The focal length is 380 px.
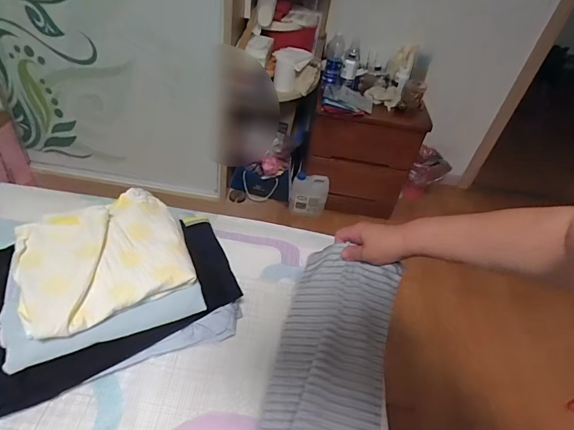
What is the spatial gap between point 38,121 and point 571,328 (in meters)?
2.184

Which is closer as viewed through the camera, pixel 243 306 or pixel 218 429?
pixel 218 429

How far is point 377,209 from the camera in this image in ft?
5.920

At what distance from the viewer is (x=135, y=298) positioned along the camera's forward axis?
534mm

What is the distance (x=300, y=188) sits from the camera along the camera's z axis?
1.571 metres

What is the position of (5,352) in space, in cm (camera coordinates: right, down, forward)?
(-35.9, 17.5, 48.0)

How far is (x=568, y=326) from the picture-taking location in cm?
143.0

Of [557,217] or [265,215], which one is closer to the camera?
[557,217]

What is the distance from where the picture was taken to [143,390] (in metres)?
0.560

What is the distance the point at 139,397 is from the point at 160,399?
3.1cm

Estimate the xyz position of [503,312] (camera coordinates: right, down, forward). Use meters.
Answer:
(0.866, 0.389, 1.497)

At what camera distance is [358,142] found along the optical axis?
4.920ft

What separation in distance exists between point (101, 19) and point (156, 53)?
188 mm

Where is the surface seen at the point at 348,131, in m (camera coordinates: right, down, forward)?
(0.241, -0.326, 1.454)

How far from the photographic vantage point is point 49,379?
517 mm

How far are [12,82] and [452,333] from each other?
1.916 m

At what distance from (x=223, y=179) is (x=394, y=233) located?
112.8 centimetres

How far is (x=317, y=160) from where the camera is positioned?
1.551 metres

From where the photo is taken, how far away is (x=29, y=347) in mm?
484

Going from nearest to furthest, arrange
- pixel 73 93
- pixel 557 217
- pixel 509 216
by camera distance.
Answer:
pixel 557 217 → pixel 509 216 → pixel 73 93

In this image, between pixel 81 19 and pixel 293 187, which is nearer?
pixel 81 19

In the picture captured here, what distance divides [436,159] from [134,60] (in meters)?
1.335

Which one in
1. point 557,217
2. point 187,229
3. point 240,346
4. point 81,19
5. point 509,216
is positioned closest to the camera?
point 557,217
